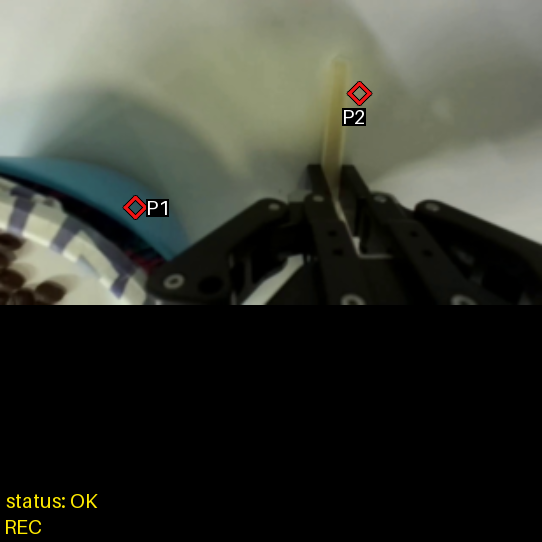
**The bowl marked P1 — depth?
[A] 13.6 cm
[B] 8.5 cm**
A

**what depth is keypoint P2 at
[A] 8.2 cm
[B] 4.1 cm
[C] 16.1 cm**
C

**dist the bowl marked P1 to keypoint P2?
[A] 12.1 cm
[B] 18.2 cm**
A

